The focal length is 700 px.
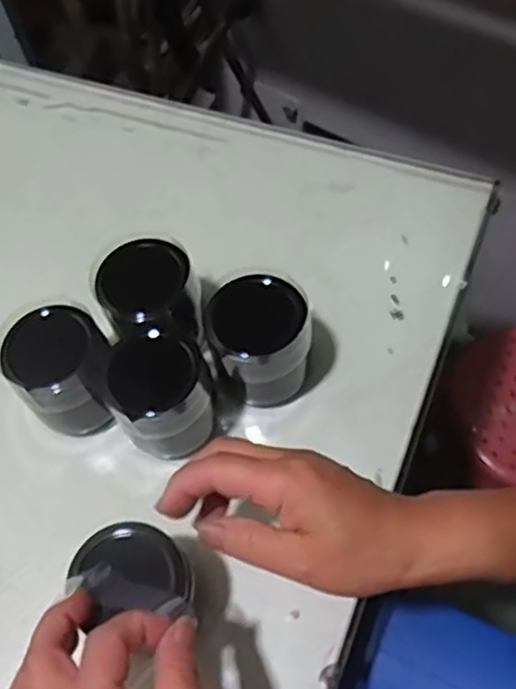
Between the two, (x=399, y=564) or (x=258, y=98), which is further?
(x=258, y=98)

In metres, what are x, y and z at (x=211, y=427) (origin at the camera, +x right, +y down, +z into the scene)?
(-0.031, 0.056, 0.472)

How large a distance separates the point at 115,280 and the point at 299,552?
228 mm

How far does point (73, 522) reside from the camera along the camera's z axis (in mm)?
466

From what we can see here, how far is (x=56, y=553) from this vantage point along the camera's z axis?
0.458m

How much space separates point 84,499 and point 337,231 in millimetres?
274

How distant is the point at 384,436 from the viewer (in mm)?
469

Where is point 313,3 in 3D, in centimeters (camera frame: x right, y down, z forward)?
(5.9, -36.8, 77.9)

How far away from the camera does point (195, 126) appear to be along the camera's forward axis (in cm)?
60.8

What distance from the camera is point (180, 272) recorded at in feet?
1.526

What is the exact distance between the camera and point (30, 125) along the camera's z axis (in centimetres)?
62.9

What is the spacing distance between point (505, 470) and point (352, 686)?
0.391 metres

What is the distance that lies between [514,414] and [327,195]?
41.8 centimetres

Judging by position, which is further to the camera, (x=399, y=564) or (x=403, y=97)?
(x=403, y=97)

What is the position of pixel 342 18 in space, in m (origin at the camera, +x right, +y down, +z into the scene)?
(0.090, -0.350, 0.774)

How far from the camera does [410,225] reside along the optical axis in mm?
540

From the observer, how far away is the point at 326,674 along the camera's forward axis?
0.402 metres

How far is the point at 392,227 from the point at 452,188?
0.060m

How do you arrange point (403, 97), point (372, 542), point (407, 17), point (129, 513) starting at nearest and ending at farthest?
point (372, 542), point (129, 513), point (407, 17), point (403, 97)

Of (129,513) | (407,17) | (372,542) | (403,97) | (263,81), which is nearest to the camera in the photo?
(372,542)

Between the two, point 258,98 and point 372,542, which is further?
point 258,98

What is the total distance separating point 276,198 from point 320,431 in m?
0.196

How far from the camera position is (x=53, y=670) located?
315 millimetres
